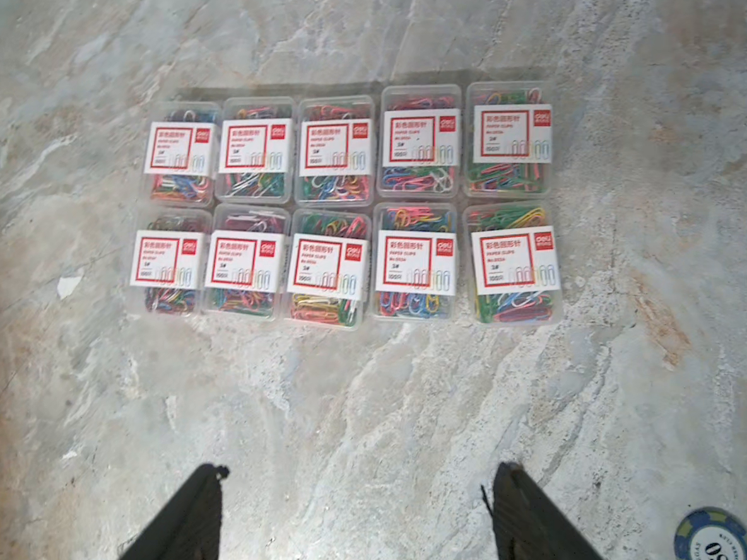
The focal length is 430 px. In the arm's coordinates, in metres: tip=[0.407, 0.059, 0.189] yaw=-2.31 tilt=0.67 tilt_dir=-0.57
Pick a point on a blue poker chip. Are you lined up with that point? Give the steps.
Blue poker chip: at (715, 545)
Spot straight below the gripper: (388, 393)
Gap right in the image ~ 0.180 m
Gap up in the image ~ -0.071 m
Image right, in the arm's axes = (cos(yaw), sin(yaw)) = (cos(-2.31), sin(-2.31)) = (-0.674, -0.739)
Image up, in the arm's axes = (-sin(yaw), cos(yaw)) = (0.739, -0.674)
Move = gap right * image right + gap up * image up = 0.180 * (-0.674, -0.739) + (-0.071) * (0.739, -0.674) = (-0.174, -0.085) m
New position = tip + move = (0.407, 0.059) + (-0.174, -0.085) = (0.233, -0.026) m
Distance to move = sqrt((-0.174)**2 + (-0.085)**2) = 0.194 m
Lined up (within 0.02 m)? 0.194 >= 0.02, so no
